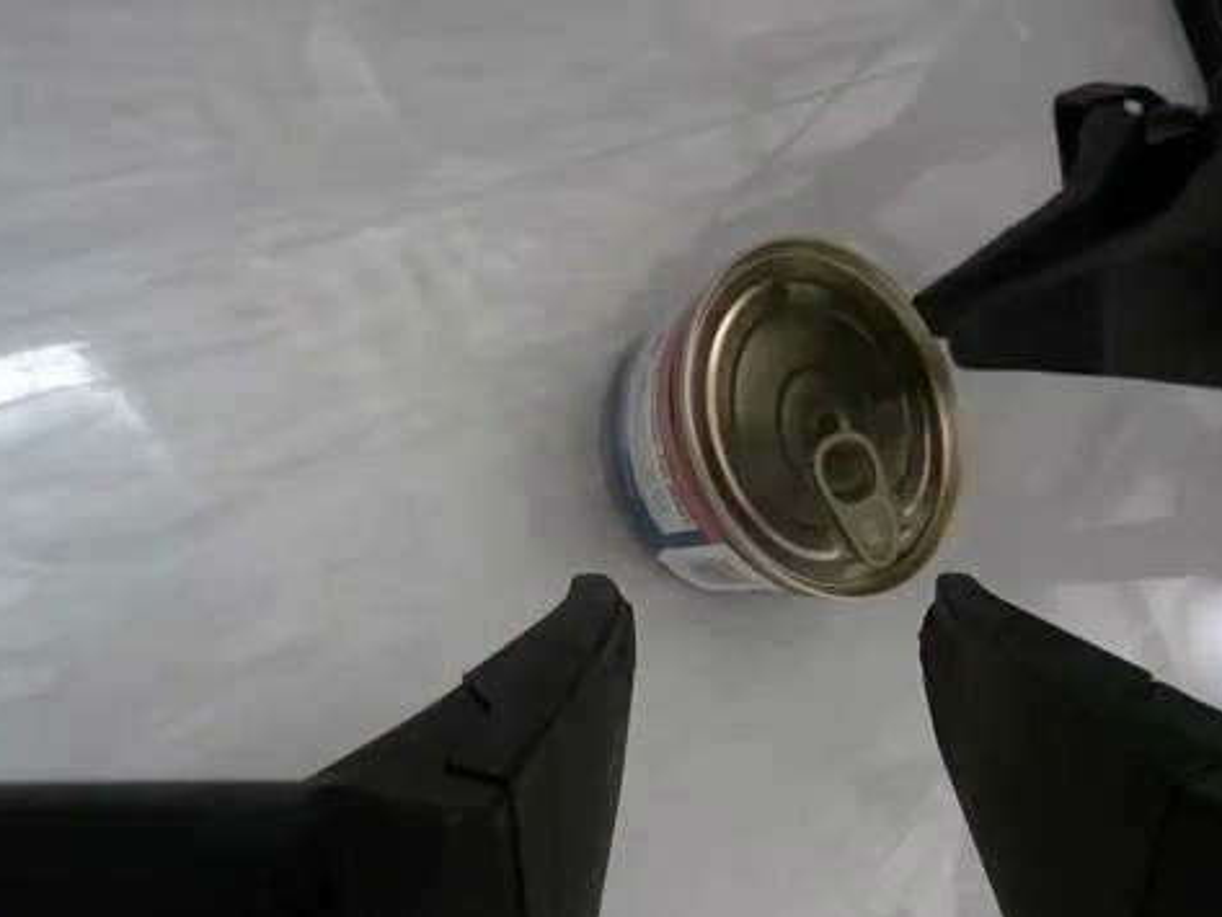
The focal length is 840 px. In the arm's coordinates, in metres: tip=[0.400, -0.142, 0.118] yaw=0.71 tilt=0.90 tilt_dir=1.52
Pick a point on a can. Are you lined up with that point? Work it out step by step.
Can: pixel (778, 417)
Spot straight below the gripper: (458, 648)
Gap right in the image ≈ 0.044 m
Gap up in the image ≈ 0.048 m
Image right, in the arm's axes = (cos(yaw), sin(yaw)) = (cos(0.71), sin(0.71)) = (0.758, 0.652)
Image up, in the arm's axes = (-sin(yaw), cos(yaw)) = (-0.652, 0.758)
Move = gap right × image right + gap up × image up = 0.044 × (0.758, 0.652) + 0.048 × (-0.652, 0.758) = (0.002, 0.065) m
Target = tip + move = (0.400, -0.142) + (0.002, 0.065) = (0.402, -0.077) m
Distance to move = √(0.002² + 0.065²) = 0.065 m
Lined up (within 0.02 m)? 0.065 ≥ 0.02, so no
